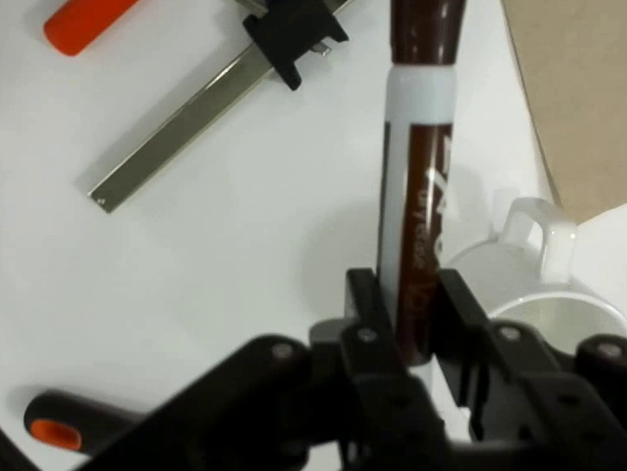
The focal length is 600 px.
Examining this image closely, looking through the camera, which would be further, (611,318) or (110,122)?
(110,122)

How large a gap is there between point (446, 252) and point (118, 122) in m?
0.209

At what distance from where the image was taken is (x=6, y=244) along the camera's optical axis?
36.5cm

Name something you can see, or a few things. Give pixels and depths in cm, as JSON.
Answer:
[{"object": "cup", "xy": [491, 274], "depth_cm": 32.0}]

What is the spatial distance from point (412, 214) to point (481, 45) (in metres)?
0.214

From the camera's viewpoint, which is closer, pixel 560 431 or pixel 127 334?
pixel 560 431

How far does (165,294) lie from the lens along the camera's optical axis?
0.379m

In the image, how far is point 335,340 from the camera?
13.5 cm

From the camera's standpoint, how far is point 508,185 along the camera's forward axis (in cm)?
35.6

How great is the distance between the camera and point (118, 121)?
335 mm

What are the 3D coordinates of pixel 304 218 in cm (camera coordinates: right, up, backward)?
(-0.5, 1.0, -36.0)

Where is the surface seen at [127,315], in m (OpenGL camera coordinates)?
(-0.122, -0.052, -0.385)

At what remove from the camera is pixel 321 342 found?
0.440 feet

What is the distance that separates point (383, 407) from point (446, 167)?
69 millimetres

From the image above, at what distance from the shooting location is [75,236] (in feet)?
1.190

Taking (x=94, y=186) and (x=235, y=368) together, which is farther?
(x=94, y=186)

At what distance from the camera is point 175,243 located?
14.38 inches

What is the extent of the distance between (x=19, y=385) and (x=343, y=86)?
29.9 cm
